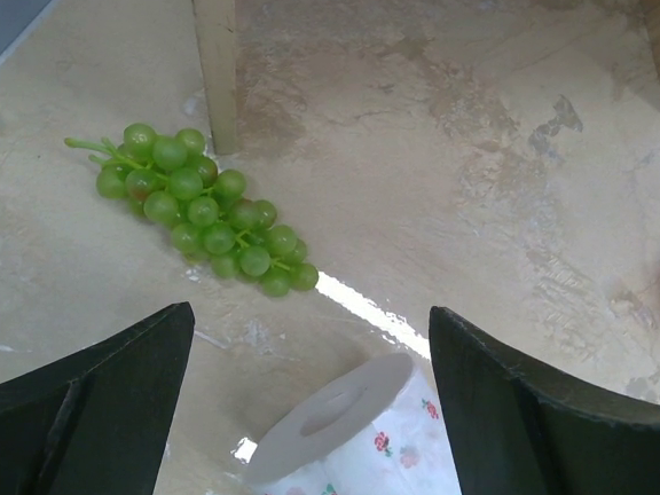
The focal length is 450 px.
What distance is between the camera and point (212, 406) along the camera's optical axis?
0.281 meters

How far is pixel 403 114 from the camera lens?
0.332m

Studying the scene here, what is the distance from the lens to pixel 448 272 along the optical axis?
323mm

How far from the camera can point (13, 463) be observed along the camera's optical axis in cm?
6.5

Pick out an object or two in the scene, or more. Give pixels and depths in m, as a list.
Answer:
- shelf leg (213, 45): 0.172 m

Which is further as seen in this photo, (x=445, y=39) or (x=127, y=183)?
(x=445, y=39)

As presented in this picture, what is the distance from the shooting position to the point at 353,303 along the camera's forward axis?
1.006ft

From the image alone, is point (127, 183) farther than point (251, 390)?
No

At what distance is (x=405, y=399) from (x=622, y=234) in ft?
0.867

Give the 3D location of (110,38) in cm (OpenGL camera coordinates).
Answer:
(-14.8, 14.1, -29.8)

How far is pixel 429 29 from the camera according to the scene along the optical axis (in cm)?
34.5

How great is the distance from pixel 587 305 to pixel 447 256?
0.121m

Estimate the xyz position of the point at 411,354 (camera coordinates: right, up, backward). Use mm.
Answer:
(57, -74, -310)

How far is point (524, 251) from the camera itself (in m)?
0.337

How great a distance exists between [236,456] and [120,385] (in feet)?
0.685

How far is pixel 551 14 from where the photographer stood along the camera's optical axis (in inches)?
14.59

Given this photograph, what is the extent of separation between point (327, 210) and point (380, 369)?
117 mm

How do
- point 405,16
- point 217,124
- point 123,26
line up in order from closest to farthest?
point 217,124 < point 123,26 < point 405,16
